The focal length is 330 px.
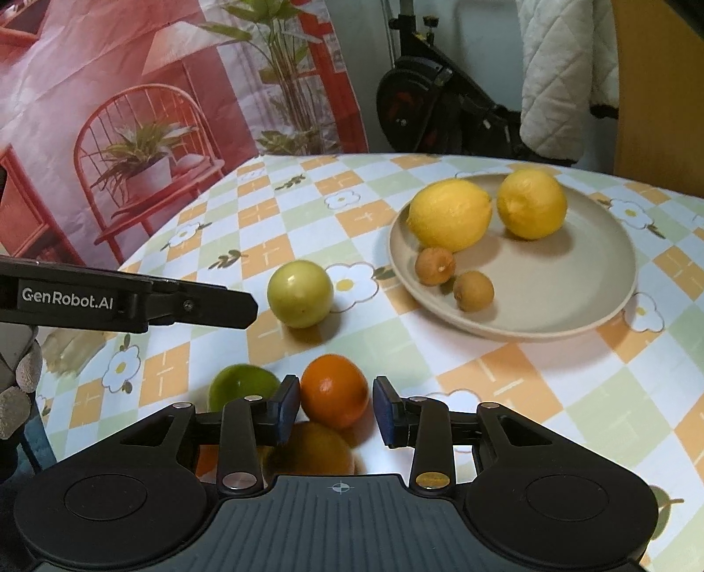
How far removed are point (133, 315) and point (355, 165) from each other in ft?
1.330

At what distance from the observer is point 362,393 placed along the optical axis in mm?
142

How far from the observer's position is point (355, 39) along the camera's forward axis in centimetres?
110.4

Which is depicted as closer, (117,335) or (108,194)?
(117,335)

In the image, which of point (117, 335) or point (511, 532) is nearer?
point (511, 532)

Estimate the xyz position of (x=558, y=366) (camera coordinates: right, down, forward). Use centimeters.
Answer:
(13.1, 3.5, 16.1)

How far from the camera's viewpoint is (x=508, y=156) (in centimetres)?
85.2

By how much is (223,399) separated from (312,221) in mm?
240

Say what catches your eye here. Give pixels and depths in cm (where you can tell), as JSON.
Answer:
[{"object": "plate", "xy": [550, 326]}, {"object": "orange", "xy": [335, 392], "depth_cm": 13.6}]

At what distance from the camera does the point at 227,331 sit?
26.1 centimetres

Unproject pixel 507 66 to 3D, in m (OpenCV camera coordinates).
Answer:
(0.648, -0.922, 0.872)

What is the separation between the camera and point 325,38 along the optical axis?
0.799 metres

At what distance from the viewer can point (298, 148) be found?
0.986 m

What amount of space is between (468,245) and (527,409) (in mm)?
126

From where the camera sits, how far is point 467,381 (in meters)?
0.175

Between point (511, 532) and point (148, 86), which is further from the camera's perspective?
point (148, 86)

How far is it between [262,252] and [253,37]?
2.770 ft

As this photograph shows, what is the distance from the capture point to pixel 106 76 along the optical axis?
54.5 cm
